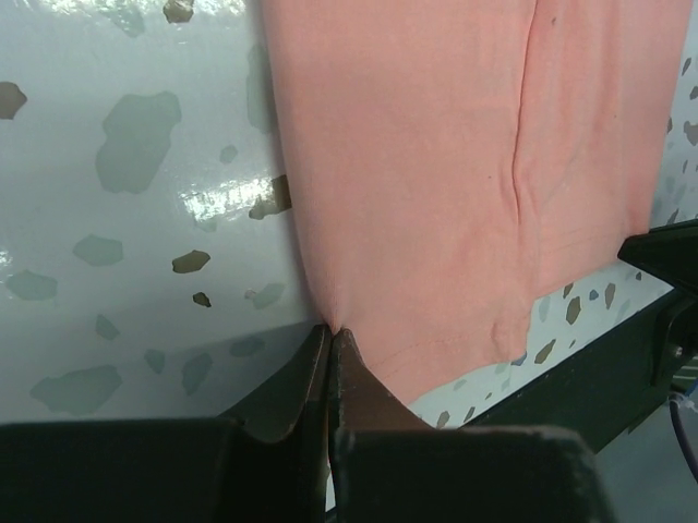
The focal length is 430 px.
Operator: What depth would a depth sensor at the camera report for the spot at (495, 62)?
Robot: I'd say 15.1 cm.
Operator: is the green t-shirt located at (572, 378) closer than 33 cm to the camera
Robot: I'd need a view that shows the green t-shirt, and this one doesn't.
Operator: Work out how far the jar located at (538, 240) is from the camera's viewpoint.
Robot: There isn't a jar in this view.
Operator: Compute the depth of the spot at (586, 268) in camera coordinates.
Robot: I'd say 22.9 cm.
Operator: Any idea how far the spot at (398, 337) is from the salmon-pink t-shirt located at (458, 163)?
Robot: Estimated: 6.9 cm.
